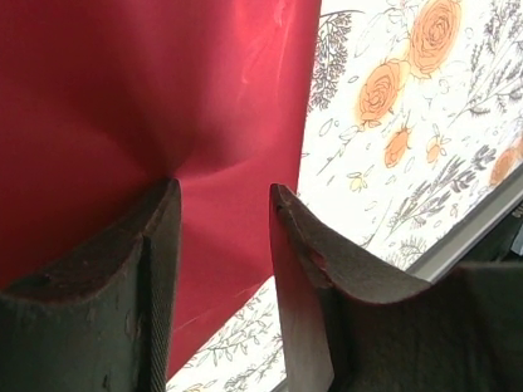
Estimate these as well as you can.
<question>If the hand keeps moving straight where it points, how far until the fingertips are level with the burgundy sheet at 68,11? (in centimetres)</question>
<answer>1.2 cm</answer>
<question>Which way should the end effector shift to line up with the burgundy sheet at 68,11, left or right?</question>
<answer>left</answer>
